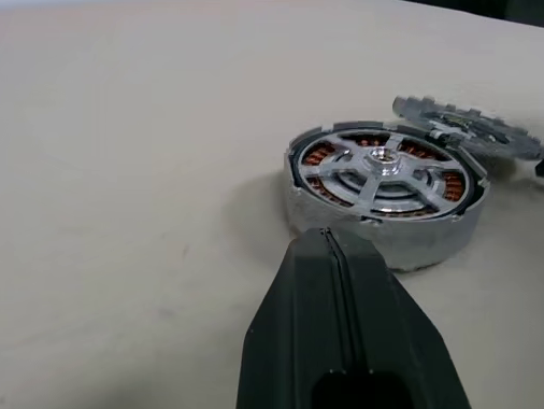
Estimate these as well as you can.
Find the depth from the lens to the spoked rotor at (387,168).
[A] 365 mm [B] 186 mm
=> B
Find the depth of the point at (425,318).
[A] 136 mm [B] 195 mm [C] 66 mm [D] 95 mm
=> C
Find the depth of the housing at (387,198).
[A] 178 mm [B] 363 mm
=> A
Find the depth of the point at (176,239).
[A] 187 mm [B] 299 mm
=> A
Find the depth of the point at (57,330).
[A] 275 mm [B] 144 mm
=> B
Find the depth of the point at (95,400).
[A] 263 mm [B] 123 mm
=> B
